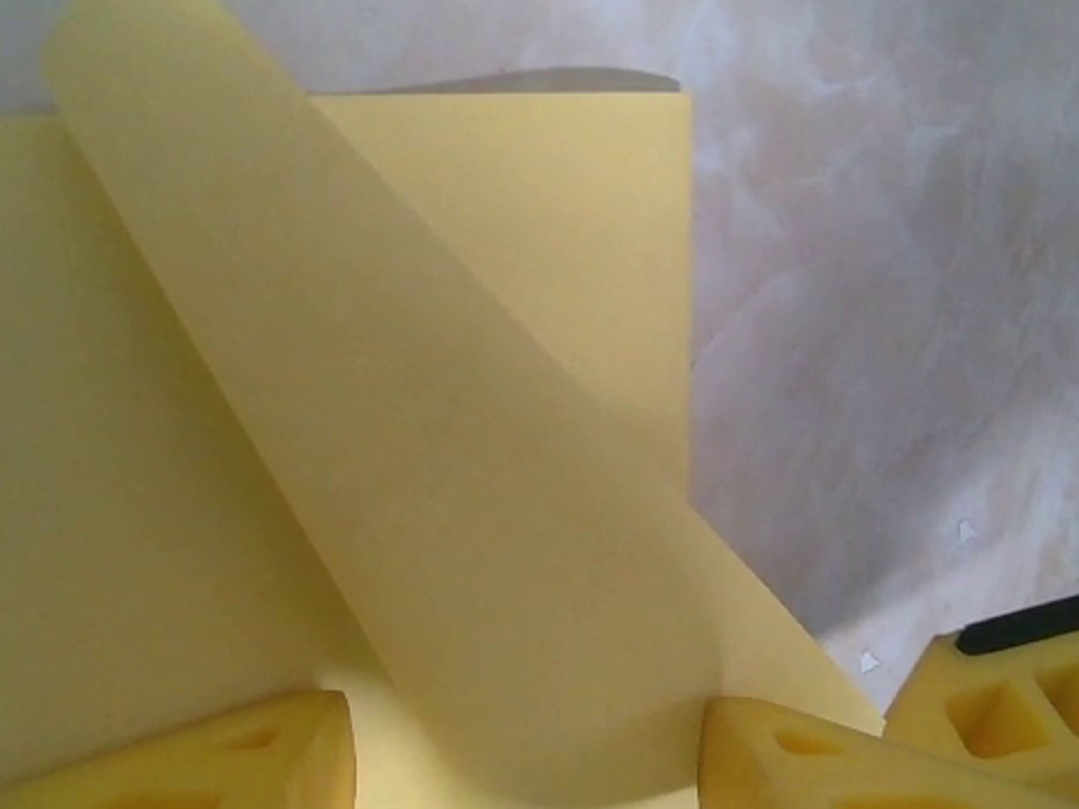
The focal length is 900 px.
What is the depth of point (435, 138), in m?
0.091
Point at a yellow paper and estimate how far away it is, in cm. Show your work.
Position in the image: (545, 597)
Edges: (48, 76), (694, 804)
Size in the image = √((694 - 48)² + (804 - 76)²) = 973 px
Physical size ≈ 9.3 cm
Depth = focal length × physical size / size in the image = 900 × 9.3 / 973 = 8.6 cm
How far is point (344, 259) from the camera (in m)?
0.075
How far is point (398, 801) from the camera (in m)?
0.103
